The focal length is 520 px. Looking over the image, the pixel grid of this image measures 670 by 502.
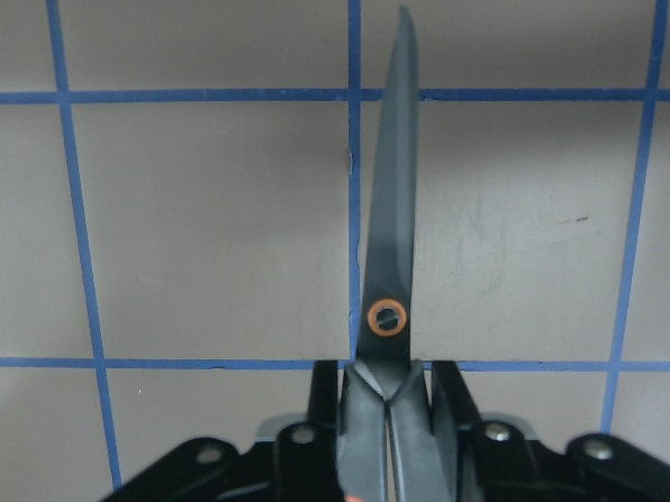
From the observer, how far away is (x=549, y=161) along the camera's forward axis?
426 mm

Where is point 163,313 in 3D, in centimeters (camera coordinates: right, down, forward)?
(-15.4, 5.7, 47.3)

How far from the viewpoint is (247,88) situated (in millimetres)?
422

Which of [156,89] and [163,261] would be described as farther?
[163,261]

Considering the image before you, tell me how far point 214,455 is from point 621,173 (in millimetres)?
426

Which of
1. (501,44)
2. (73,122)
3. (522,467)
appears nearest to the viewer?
(522,467)

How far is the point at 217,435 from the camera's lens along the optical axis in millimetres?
501

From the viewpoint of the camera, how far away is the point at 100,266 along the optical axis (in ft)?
1.526

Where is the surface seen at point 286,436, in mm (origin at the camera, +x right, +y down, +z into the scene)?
(-11, 42, 118)

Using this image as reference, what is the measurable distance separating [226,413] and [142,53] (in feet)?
1.070

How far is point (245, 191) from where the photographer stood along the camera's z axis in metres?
0.443

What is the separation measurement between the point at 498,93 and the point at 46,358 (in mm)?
466

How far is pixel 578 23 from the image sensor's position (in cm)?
40.0

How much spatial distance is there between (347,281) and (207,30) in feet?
0.773

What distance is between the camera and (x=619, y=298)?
45.1 cm

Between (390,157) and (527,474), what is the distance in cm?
8.7

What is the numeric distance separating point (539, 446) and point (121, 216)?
0.413 metres

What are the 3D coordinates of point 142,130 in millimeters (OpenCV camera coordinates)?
(-160, -100, 435)

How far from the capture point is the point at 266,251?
1.492 ft

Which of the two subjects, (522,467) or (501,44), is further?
(501,44)

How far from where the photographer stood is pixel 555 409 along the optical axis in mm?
478

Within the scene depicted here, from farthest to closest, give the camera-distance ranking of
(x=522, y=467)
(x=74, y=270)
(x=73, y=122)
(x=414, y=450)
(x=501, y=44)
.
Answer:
(x=74, y=270), (x=73, y=122), (x=501, y=44), (x=414, y=450), (x=522, y=467)

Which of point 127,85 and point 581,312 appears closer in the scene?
point 127,85
